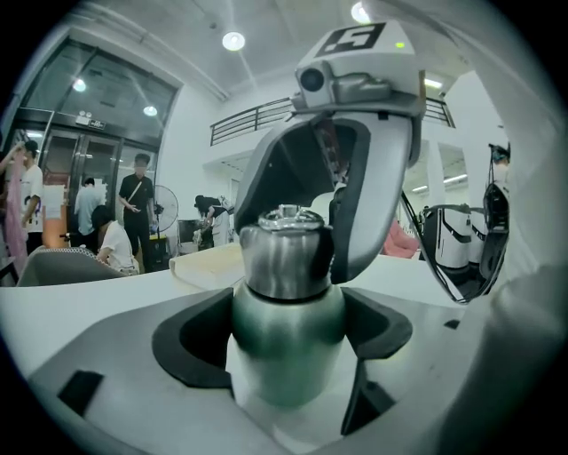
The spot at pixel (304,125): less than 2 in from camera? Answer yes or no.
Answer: no
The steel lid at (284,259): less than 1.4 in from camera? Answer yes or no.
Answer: no
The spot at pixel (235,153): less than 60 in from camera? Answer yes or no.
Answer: no
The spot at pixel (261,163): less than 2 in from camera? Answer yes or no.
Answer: no
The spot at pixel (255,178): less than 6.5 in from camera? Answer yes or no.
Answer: yes
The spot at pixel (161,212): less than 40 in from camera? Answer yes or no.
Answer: no
